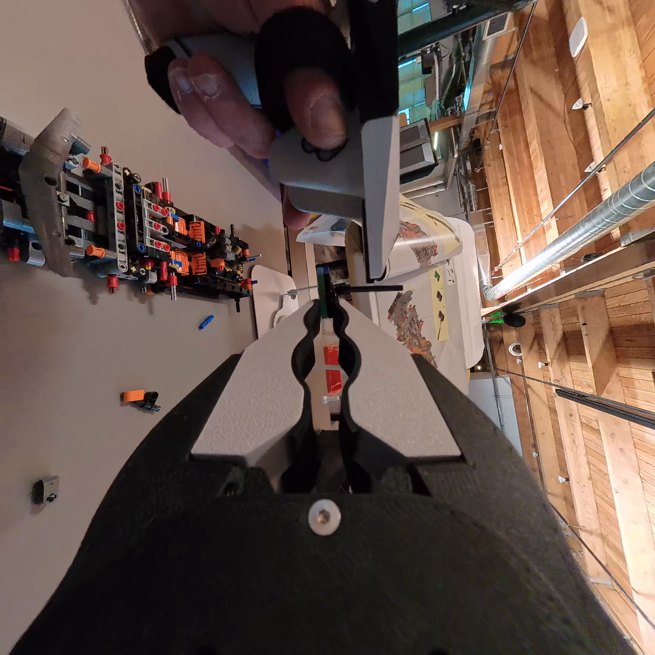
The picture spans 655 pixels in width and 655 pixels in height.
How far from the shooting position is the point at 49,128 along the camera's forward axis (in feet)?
0.56

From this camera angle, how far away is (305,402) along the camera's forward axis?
0.08m

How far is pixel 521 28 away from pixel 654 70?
9.259 feet

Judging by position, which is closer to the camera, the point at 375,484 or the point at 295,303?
the point at 375,484

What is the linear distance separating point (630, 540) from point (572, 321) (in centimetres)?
298.7

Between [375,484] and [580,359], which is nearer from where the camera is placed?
[375,484]

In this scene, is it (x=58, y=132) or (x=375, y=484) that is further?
(x=58, y=132)

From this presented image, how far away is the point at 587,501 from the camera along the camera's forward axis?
458.6 cm

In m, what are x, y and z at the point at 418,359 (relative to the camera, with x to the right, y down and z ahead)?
(0.030, 0.011, 0.092)

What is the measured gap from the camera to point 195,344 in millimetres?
305

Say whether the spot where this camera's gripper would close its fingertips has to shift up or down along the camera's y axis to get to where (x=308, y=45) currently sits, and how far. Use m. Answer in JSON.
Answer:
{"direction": "up", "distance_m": 0.091}

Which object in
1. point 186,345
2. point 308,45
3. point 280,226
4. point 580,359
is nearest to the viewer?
point 308,45

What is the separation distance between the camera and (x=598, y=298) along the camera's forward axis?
3.72 metres

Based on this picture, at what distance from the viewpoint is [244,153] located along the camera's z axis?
458 mm

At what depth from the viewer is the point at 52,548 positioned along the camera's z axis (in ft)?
0.56

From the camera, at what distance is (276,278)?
0.50m

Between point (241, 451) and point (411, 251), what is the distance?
374mm

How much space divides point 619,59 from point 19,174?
15.955 ft

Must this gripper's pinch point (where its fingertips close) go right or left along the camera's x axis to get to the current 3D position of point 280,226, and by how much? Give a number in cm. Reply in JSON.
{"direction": "left", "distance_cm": 9.6}

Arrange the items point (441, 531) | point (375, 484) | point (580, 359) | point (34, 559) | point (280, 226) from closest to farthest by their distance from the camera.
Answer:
point (441, 531) < point (375, 484) < point (34, 559) < point (280, 226) < point (580, 359)

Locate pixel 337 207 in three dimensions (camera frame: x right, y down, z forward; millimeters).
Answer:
(6, -71, 164)

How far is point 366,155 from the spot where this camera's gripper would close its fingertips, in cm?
7.0

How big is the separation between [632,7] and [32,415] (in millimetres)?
5291

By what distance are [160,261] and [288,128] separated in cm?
17.0

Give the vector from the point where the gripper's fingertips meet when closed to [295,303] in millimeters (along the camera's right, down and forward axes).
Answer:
(-66, -35, 414)

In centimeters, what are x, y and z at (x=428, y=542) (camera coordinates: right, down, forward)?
(1.7, 3.6, 4.6)

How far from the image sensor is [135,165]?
10.26 inches
